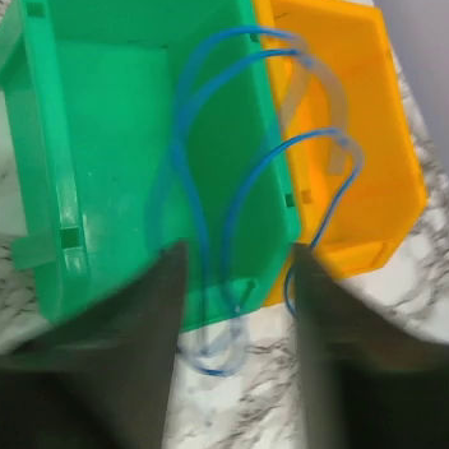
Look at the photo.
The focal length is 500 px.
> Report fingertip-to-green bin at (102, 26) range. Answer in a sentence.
The gap from the gripper tips to the green bin at (102, 26) is around 17.8 centimeters.
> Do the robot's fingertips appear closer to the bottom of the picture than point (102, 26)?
Yes.
